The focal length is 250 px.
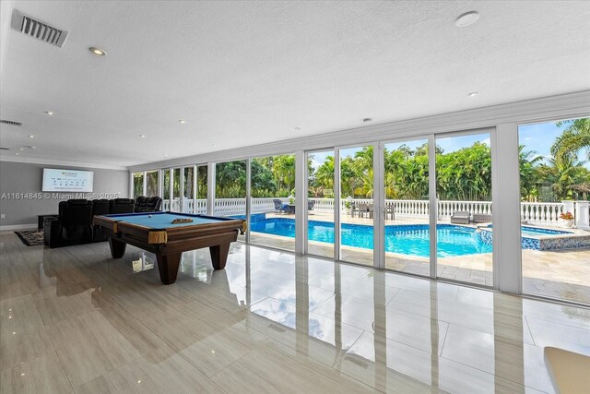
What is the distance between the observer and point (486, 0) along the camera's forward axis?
1.59 meters

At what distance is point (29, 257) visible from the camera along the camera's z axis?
15.8 feet

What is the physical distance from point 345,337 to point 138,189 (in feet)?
37.0

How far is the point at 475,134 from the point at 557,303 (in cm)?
232

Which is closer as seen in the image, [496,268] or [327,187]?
[496,268]

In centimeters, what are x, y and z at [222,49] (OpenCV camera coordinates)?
(-61, -125, 214)

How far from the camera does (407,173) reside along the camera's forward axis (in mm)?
4246

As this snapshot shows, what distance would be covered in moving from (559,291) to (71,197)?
44.4 feet

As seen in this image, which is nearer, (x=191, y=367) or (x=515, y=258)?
(x=191, y=367)

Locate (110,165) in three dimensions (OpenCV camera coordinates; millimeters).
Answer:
(-7608, -1290, 10367)

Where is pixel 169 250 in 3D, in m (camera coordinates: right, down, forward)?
(-1.68, 0.71, 3.36)

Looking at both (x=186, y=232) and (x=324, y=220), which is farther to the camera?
(x=324, y=220)

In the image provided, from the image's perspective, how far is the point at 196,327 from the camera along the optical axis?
240 centimetres

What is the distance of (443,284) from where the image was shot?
3578 mm

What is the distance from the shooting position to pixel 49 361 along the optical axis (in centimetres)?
188

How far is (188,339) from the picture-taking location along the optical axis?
219 centimetres

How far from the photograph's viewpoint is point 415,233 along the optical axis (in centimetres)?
430

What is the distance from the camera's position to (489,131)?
354 cm

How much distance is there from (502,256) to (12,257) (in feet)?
27.2

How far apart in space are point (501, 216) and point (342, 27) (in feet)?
10.6

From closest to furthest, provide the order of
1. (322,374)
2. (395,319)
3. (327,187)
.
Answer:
(322,374)
(395,319)
(327,187)

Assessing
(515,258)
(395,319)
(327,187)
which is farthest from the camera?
(327,187)

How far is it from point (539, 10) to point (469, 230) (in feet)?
9.83
